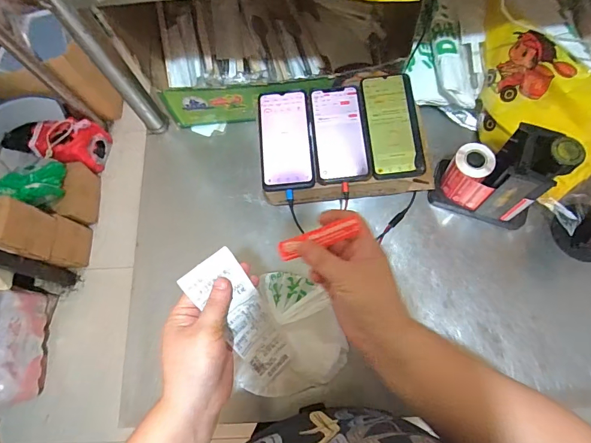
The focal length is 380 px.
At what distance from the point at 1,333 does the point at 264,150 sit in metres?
1.059

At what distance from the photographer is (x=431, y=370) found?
0.310 metres

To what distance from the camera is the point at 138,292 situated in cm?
61.4

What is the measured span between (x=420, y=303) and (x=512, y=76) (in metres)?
0.357

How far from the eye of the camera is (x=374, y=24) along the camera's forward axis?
668 millimetres

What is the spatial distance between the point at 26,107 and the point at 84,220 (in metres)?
0.404

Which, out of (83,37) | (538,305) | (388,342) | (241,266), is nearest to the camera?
(388,342)

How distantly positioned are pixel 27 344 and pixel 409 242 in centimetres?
121.3

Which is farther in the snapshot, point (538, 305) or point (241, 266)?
point (538, 305)

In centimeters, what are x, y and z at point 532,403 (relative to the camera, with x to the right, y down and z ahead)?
(19.5, 14.9, 30.1)

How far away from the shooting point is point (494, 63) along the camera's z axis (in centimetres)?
58.0

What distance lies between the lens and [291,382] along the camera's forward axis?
476 millimetres

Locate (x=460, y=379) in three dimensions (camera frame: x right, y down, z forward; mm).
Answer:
(137, 132, 308)

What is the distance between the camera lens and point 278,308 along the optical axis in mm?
504

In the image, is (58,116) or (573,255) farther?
(58,116)

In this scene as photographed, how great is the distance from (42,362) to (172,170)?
987 millimetres

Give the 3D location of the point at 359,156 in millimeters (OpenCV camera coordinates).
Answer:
(91, -91, 536)

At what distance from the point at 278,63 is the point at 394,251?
388 millimetres

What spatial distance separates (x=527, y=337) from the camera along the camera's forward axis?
518 millimetres

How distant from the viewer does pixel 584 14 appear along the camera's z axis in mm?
644

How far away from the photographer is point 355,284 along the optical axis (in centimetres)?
31.8

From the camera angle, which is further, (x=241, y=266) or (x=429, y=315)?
(x=429, y=315)

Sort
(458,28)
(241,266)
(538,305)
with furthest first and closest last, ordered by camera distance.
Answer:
(458,28) > (538,305) > (241,266)
